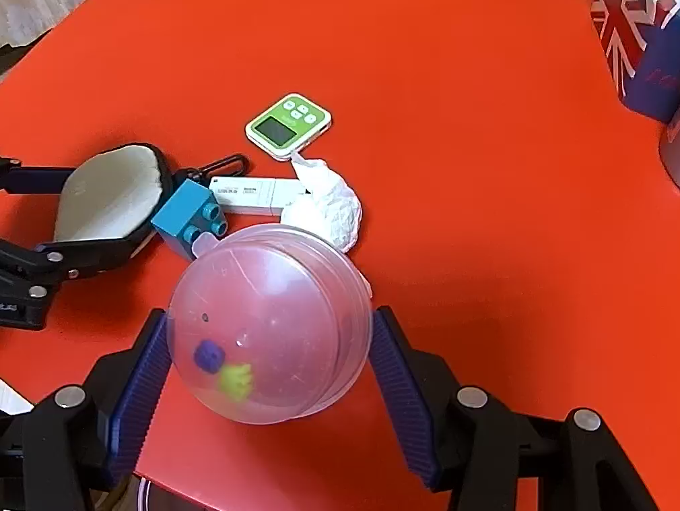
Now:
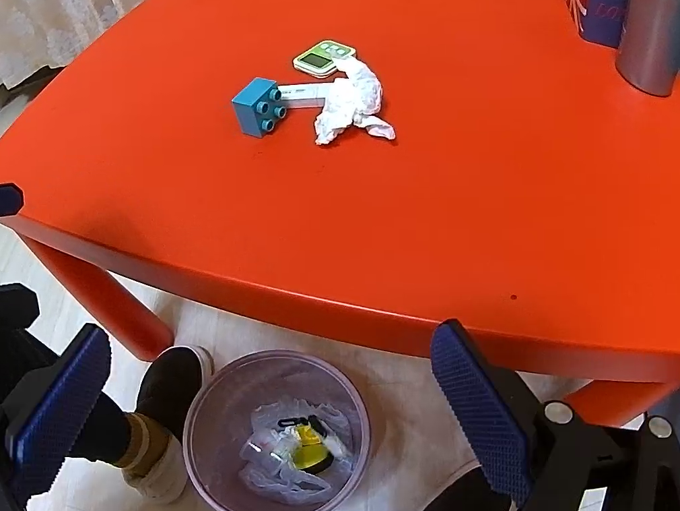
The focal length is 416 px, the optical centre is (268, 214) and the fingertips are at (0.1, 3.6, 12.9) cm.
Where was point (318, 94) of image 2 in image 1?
[274, 199]
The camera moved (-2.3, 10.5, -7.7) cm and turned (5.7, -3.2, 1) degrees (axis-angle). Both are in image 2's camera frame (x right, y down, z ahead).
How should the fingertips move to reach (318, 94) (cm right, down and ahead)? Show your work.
Match in image 1: (274, 199)
Lens distortion: small
Corrected for the turn = (274, 199) rotated by (-5.7, 3.2, -1) degrees = (297, 240)
Parallax in y = 240 - 94 = 146 px
Pixels from centre = 240 - 214 = 26 px
Depth = (focal length * move down - pixels from centre * move ahead) / parallax = (416 * 10.5 - 26 * (-7.7)) / 146 = (4368 - (-200.2)) / 146 = 4568.2 / 146 = 31.3 cm
Right of the camera: about 4.0 cm
Down from the camera: about -9.4 cm
Offset = (right, down, depth) - fingertips = (4.0, -9.4, 31.3) - (0.1, 3.6, 12.9) = (3.9, -13.0, 18.4) cm
Would closing now pinch that exact spot? no
